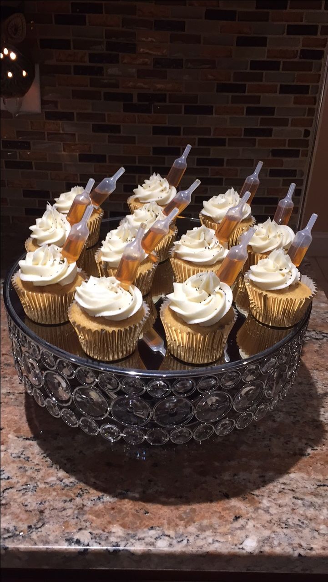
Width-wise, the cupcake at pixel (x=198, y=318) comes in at 69 mm.
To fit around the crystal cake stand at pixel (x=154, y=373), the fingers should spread 247 mm.
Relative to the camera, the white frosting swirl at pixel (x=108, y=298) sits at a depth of 668 mm.
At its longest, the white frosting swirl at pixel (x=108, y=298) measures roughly 61 mm.
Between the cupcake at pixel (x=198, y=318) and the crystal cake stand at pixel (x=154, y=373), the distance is 80 mm.
